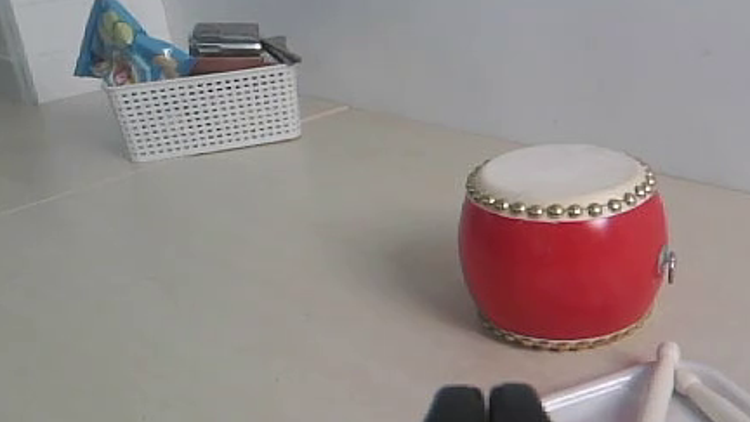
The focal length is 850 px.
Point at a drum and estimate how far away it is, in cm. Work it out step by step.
Position in the image: (563, 249)
Edges: (461, 265), (666, 227)
Apparent span = sqrt((666 - 461)^2 + (265 - 227)^2) = 208 px
Real span ≈ 13.4 cm
Depth = focal length * real span / apparent span = 850 * 13.4 / 208 = 54.8 cm
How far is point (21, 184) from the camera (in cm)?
96.2
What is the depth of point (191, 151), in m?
1.015
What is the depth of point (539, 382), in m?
0.523
